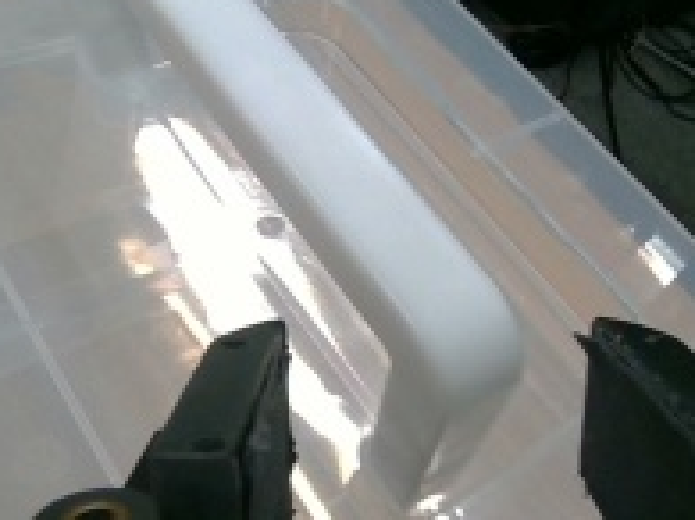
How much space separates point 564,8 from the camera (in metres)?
1.53

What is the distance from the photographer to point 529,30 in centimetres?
160.1

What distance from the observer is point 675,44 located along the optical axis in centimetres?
181.1

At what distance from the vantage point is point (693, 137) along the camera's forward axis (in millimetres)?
1615

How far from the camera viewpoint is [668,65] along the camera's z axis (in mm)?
1750

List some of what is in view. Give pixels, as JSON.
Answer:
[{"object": "white plastic carry handle", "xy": [333, 165]}]

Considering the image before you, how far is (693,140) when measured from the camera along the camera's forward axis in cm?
160.4
